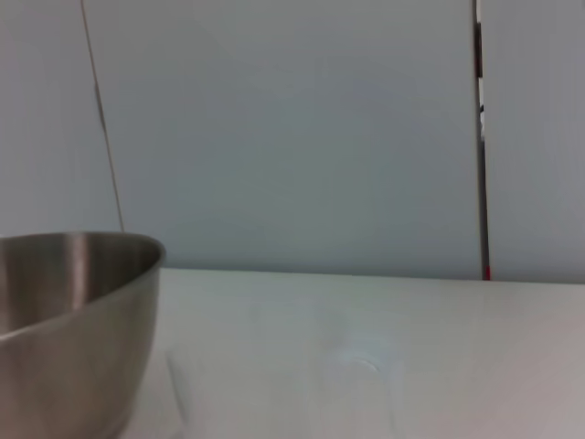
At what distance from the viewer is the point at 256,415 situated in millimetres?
303

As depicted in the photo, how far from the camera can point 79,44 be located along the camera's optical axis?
0.60 meters

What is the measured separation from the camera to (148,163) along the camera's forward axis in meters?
0.61

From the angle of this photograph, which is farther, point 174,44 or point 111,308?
point 174,44

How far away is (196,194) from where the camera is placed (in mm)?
594

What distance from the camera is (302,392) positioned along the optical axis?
1.060 feet

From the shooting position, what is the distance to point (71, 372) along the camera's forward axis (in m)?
0.22

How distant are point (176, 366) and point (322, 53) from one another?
29.6 centimetres

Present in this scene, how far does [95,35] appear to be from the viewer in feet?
1.94

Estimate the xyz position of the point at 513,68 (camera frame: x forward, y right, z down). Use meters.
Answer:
(0.438, 0.169, -0.120)

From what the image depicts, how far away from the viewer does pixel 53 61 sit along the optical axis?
623mm

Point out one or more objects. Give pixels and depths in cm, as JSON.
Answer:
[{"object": "faint cup", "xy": [362, 389], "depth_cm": 32.1}, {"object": "bowl", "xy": [64, 320], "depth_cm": 20.6}]

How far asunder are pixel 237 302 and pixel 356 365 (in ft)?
0.55

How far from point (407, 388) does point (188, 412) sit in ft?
0.41

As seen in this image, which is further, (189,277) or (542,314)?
(189,277)

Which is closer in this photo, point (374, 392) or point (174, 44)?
point (374, 392)

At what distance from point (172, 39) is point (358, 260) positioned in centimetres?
28.7

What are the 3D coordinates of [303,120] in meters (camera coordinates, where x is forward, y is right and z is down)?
(0.522, 0.004, -0.095)
